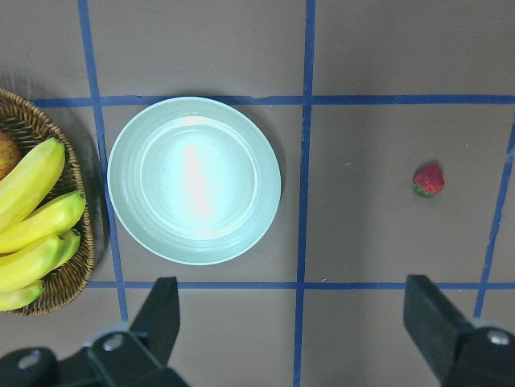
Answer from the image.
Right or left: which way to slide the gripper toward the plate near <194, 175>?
Left
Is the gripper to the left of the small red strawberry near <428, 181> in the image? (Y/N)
Y
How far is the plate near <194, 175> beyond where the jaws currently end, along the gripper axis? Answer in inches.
Around 11.3 inches
